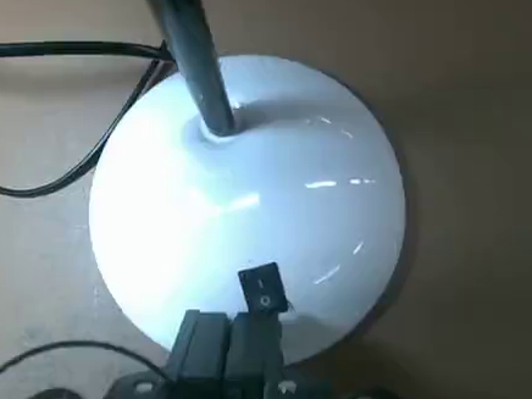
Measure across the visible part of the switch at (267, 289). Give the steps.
Actual size: about 1.5 cm
Endpoints: (245, 296), (282, 285)
Apparent size = sqrt((282 - 245)^2 + (296 - 285)^2) = 39 px
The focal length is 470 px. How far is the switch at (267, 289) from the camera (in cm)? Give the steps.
Distance = focal length * actual size / apparent size = 470 * 1.5 / 39 = 18.1 cm
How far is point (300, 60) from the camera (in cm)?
22.6
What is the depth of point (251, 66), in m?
0.216
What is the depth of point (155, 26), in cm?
23.3
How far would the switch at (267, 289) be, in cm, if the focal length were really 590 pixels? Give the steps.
Distance = focal length * actual size / apparent size = 590 * 1.5 / 39 = 22.7 cm
